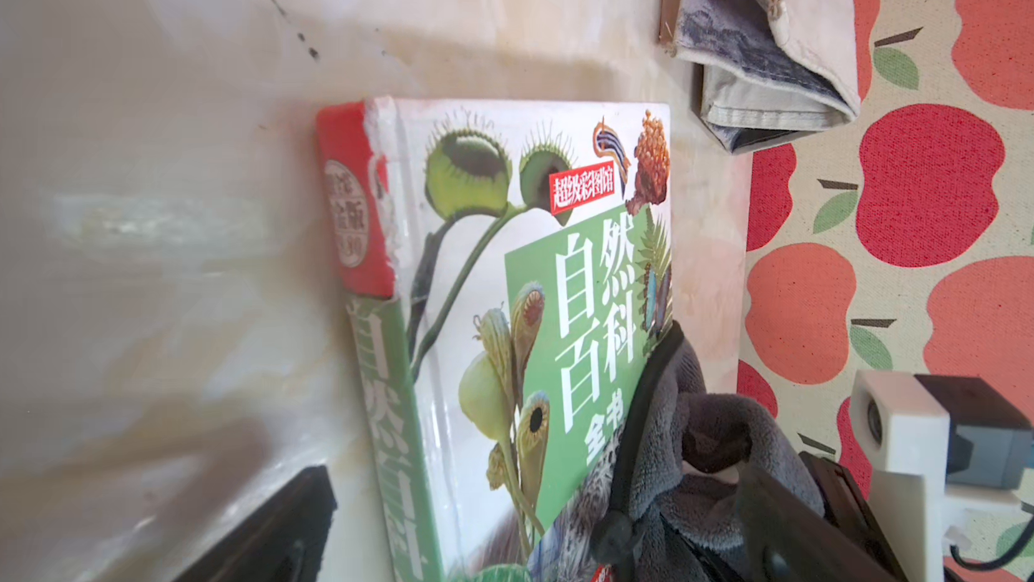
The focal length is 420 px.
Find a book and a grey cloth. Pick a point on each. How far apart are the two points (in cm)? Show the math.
Book: pixel (502, 207), depth ≈ 12.0 cm
Grey cloth: pixel (714, 431), depth ≈ 20.8 cm
Offset in the image plane ≈ 13.8 cm
Depth offset = 20.8 − 12.0 = 8.8 cm
Distance = √(offset in the image plane² + depth offset²) = √(13.8² + 8.8²) = 16.4 cm
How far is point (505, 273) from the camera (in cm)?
12.3
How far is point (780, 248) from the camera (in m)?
0.61
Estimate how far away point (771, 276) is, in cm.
61.6
